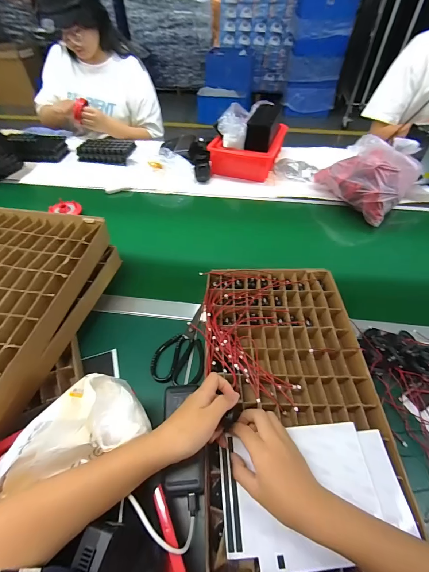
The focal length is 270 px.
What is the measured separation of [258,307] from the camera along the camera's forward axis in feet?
1.643

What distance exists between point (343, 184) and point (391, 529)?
2.335ft

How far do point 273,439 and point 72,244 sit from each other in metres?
0.436

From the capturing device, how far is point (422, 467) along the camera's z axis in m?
0.385

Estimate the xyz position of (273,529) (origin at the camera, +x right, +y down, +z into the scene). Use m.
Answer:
(0.067, 0.279, 0.312)

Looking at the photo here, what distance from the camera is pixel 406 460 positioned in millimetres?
389

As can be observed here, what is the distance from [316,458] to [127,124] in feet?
4.293

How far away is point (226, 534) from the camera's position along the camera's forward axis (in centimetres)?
30.8

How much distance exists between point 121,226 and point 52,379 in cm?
65.9

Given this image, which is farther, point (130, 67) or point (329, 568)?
point (130, 67)

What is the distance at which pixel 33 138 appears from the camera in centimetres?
97.5

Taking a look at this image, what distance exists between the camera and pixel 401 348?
0.447 metres

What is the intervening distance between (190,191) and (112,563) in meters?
0.811

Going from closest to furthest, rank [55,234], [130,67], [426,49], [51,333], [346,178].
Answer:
[51,333]
[55,234]
[346,178]
[426,49]
[130,67]

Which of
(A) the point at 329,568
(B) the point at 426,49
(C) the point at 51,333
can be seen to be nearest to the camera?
(A) the point at 329,568

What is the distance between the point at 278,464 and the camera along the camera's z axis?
30.2 cm

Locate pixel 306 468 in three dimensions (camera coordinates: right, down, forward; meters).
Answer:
(0.104, 0.207, 0.309)

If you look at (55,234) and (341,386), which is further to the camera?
(55,234)

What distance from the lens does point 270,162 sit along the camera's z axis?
845mm

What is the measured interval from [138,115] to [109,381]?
1.179 metres

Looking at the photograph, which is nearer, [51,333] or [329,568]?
[329,568]

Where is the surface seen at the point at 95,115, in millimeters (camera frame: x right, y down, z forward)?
(-446, -640, 1026)

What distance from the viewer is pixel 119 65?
107.9cm
